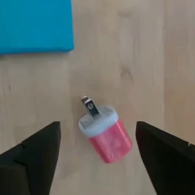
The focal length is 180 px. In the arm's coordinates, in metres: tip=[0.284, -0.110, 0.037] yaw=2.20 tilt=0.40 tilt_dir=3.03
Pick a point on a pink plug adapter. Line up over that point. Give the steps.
Pink plug adapter: at (104, 134)
Where the gripper would land: (85, 122)
Offset right in the image ≈ 0.011 m
Offset up in the image ≈ -0.008 m
Image right, in the arm's axes = (cos(yaw), sin(yaw)) = (cos(2.20), sin(2.20)) = (-0.589, 0.808)
Image up, in the arm's axes = (-sin(yaw), cos(yaw)) = (-0.808, -0.589)
Move = offset right · image right + offset up · image up = 0.011 · (-0.589, 0.808) + (-0.008) · (-0.808, -0.589) = (0.000, 0.014) m
New position = tip + move = (0.284, -0.110) + (0.000, 0.014) = (0.284, -0.096) m
Length of the move = √(0.000² + 0.014²) = 0.014 m
Lined up before moving (within 0.02 m)? 0.014 < 0.02, so yes
